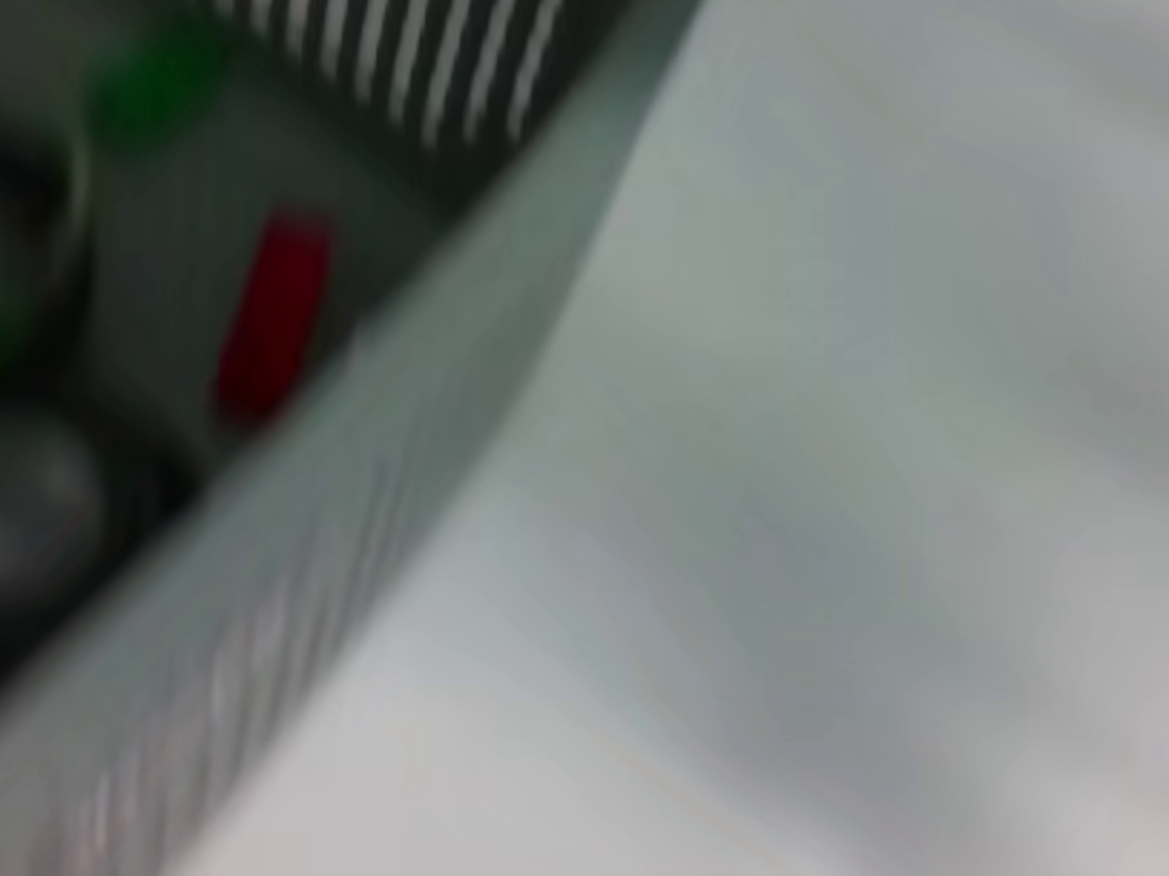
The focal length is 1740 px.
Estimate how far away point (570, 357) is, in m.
0.406
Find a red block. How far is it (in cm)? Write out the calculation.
Position in the image: (271, 340)
Edges: (241, 420), (310, 222)
Size in the image = sqrt((310 - 241)**2 + (420 - 222)**2) = 210 px
True size ~ 4.5 cm
Depth = focal length * true size / size in the image = 1740 * 4.5 / 210 = 37.3 cm
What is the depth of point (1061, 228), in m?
0.466
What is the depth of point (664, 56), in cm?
24.7
